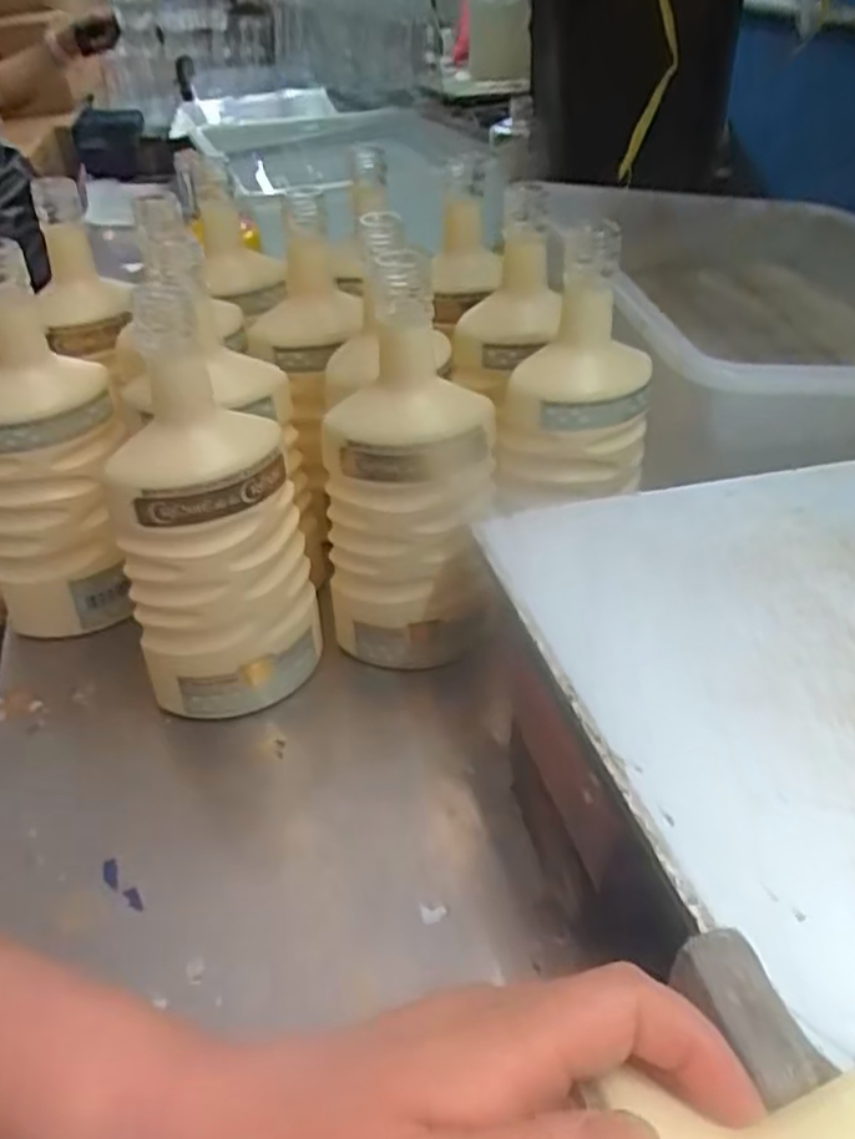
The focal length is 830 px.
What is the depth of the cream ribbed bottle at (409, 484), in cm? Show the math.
Edge pixels: (409, 249), (409, 671)
Actual span ≈ 27.1 cm
Apparent span = 671 - 249 = 422 px
Distance = focal length × actual span / apparent span = 830 × 27.1 / 422 = 53.3 cm
